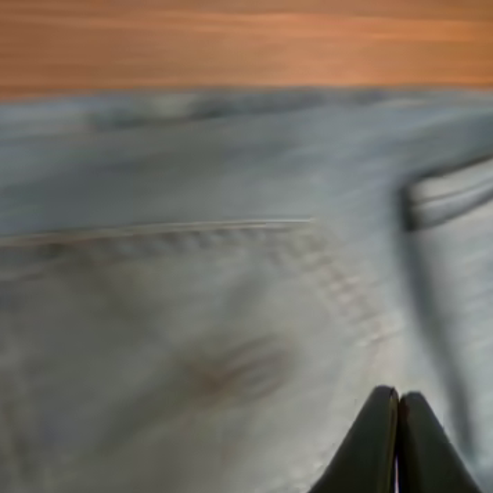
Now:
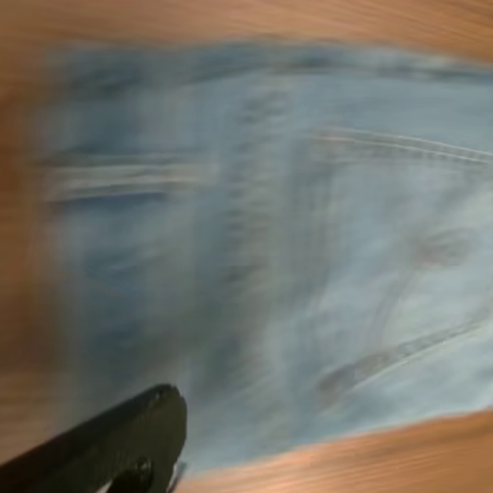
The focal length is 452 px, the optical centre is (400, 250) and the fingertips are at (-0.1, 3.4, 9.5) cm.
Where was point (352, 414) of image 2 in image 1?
out of view
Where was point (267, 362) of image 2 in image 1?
out of view
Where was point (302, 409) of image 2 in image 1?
out of view
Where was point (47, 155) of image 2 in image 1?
out of view
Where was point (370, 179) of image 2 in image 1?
[75, 297]
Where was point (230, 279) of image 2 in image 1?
out of view
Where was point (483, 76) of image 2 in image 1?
[257, 103]
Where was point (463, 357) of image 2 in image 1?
out of view
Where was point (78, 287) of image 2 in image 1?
out of view
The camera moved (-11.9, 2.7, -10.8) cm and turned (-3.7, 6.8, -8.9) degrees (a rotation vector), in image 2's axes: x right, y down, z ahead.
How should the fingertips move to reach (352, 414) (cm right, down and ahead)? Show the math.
Match in image 1: out of view, so can't triangulate
Estimated depth: about 28.0 cm
Right of the camera = (x - centre x) * depth / focal length = (352 - 400) * 28.0 / 452 = -3.0 cm
Down from the camera = (y - centre y) * depth / focal length = (414 - 250) * 28.0 / 452 = 10.2 cm
Offset = (right, down, depth) - fingertips = (-3.0, 10.2, 28.0) - (-0.1, 3.4, 9.5) = (-2.9, 6.8, 18.5) cm
Would the fingertips close on that exact spot? no
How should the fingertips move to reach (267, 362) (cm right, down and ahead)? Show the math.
Match in image 1: out of view, so can't triangulate
Estimated depth: about 25.0 cm
Right of the camera = (x - centre x) * depth / focal length = (267 - 400) * 25.0 / 452 = -7.4 cm
Down from the camera = (y - centre y) * depth / focal length = (362 - 250) * 25.0 / 452 = 6.2 cm
Offset = (right, down, depth) - fingertips = (-7.4, 6.2, 25.0) - (-0.1, 3.4, 9.5) = (-7.3, 2.8, 15.5) cm
Would the fingertips close on that exact spot? no
